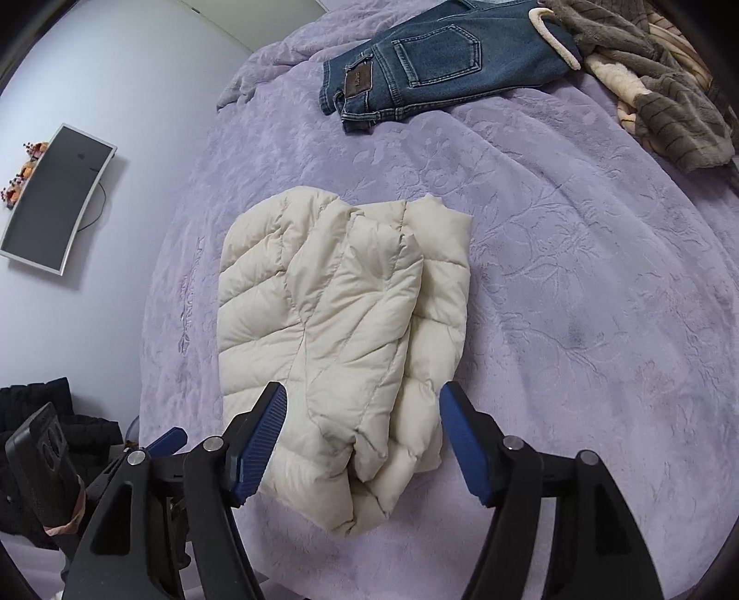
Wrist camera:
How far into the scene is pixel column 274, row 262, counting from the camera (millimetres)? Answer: In this image, the depth of pixel column 274, row 262 is roughly 216mm.
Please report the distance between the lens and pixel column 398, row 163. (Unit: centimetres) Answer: Pixel column 398, row 163 has a depth from the camera of 31.2cm.
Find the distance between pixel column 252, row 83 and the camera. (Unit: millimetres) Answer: The camera is separated from pixel column 252, row 83 by 654mm.
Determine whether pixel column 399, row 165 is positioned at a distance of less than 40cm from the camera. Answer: Yes.
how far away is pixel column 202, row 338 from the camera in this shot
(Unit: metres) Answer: In this image, the depth of pixel column 202, row 338 is roughly 0.443m.
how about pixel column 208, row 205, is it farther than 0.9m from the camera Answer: No.
